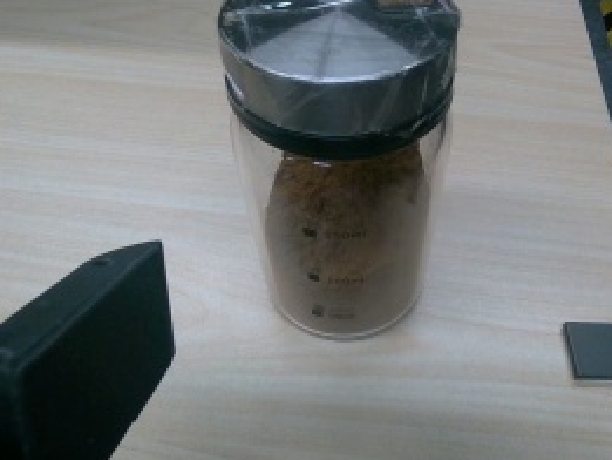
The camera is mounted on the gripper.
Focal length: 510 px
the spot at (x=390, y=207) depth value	11.4 centimetres.
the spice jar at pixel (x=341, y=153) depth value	9.9 centimetres.
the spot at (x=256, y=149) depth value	10.8 centimetres.
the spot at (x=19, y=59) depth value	27.3 centimetres.
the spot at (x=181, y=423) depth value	14.9 centimetres.
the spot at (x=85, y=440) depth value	7.2 centimetres.
